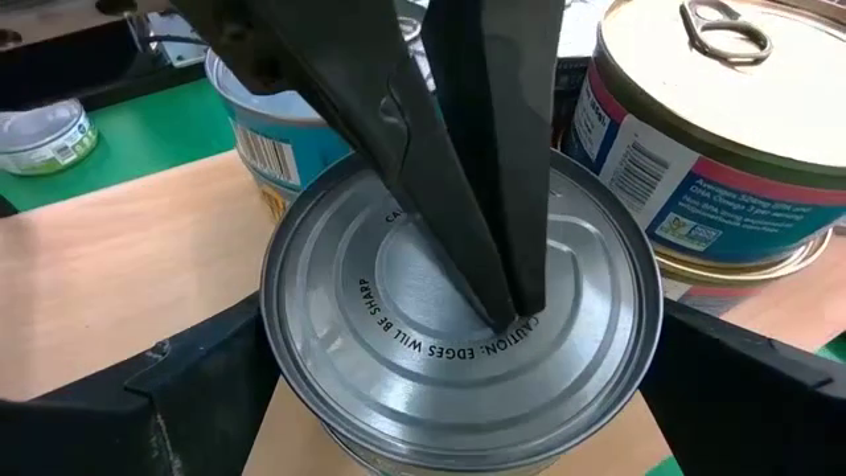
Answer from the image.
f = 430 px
Prompt: Suppose I flip the picture like a mirror. Where does the gold-topped can at (x=721, y=132) land relative to the silver-topped can at (x=346, y=311): right or left?
Response: Left

Prompt: If you stood where the camera is, facing the same way, which way, left or right, would you turn your head to look straight at the gold-topped can at (x=721, y=132)?
Response: Right

